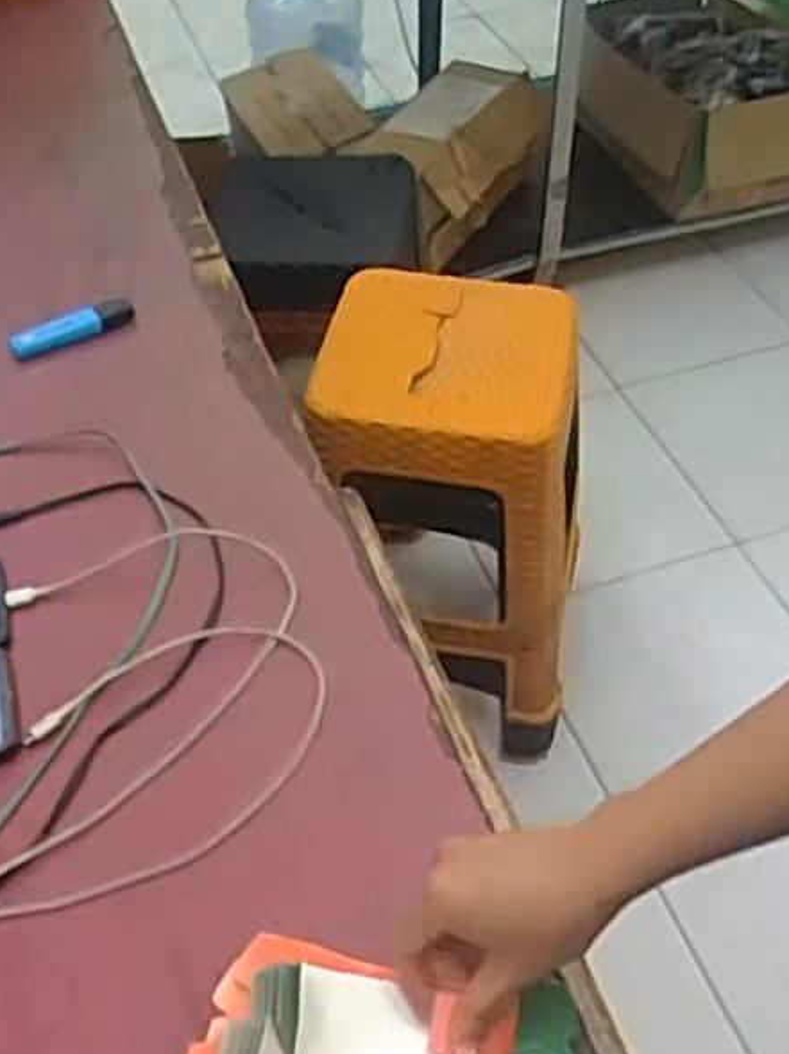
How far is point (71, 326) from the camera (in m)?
0.935
